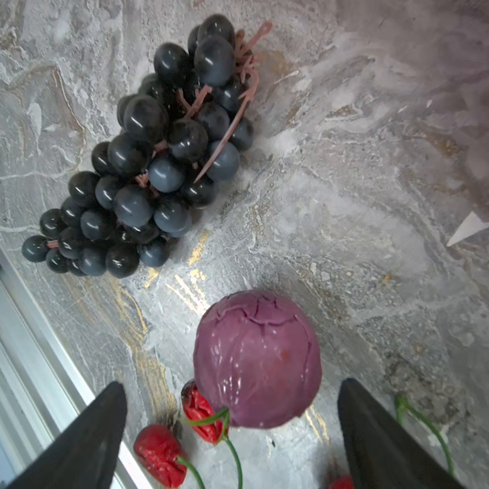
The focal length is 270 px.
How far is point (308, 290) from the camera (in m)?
0.150
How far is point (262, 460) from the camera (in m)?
0.151
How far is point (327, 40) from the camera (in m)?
0.156
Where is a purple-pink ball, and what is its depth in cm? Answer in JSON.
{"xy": [257, 360], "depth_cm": 10.4}
